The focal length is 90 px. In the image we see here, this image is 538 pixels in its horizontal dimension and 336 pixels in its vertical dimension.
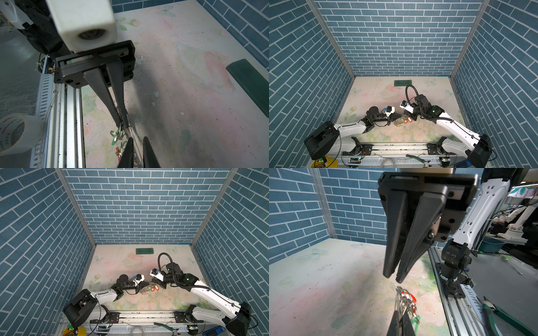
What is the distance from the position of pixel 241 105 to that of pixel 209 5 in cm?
56.4

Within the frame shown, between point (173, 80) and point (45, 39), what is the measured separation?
416 millimetres

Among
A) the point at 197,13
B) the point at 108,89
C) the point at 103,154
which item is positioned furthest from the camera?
the point at 197,13

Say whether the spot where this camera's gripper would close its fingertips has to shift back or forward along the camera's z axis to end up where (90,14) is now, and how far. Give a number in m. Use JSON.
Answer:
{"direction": "back", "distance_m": 0.040}

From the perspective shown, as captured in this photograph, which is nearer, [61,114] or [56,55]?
[61,114]

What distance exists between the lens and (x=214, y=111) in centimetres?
30.9

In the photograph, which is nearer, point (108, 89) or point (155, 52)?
point (108, 89)

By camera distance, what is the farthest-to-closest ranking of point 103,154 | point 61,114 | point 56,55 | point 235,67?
point 235,67, point 56,55, point 61,114, point 103,154

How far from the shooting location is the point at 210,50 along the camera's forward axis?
41.6 centimetres

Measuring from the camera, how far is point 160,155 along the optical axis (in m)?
0.257

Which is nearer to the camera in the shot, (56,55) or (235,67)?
(56,55)

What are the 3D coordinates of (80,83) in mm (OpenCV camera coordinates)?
(-70, -5, 118)

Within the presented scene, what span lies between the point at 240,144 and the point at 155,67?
33.4 cm

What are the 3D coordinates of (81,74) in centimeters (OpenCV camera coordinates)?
(-6.3, -1.4, 10.8)

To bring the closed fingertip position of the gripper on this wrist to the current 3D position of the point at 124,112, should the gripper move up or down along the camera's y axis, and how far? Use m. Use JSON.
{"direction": "up", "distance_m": 0.023}

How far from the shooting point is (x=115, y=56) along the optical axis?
116mm

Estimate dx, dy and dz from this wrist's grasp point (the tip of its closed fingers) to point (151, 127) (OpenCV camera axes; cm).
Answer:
(4.5, 6.0, 19.2)

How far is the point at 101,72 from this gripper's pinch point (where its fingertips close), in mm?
80

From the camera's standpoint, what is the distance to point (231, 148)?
0.267 meters

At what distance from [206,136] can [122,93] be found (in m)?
0.304

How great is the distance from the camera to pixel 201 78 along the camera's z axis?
357 mm

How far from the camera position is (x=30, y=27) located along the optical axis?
24.8 cm

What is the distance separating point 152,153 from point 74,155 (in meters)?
0.287

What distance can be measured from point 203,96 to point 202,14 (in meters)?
0.464

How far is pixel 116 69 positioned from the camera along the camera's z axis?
0.369 feet

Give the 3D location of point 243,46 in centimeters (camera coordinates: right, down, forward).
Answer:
(51.1, -18.5, 45.3)

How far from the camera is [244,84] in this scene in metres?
0.335
